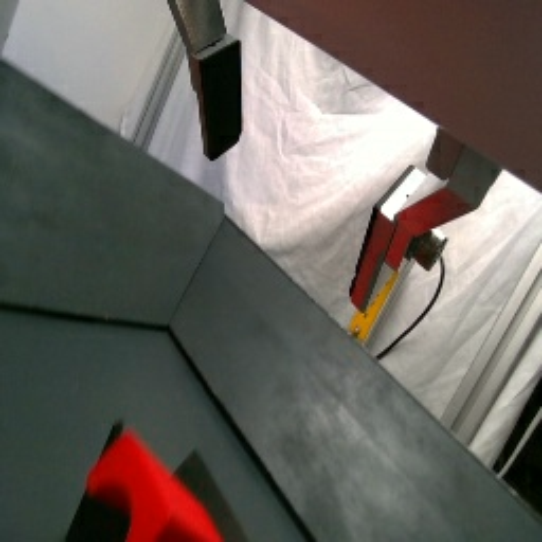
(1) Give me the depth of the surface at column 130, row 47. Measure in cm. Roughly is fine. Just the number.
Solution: 97
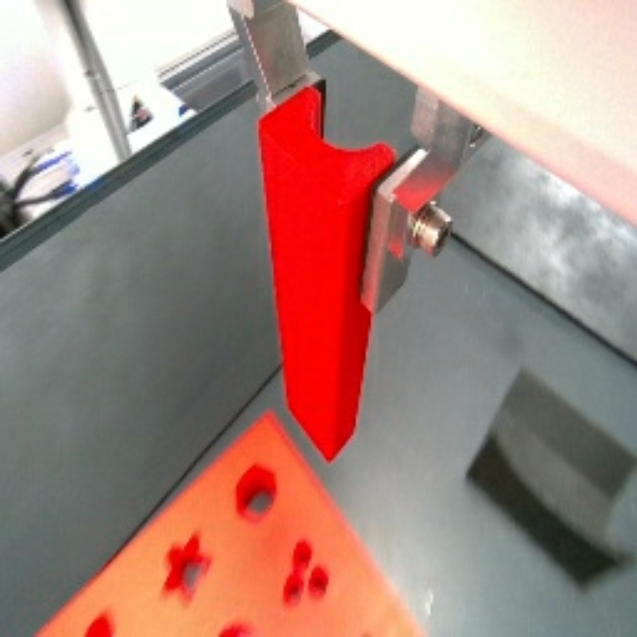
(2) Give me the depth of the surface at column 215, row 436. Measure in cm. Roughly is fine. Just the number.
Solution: 41
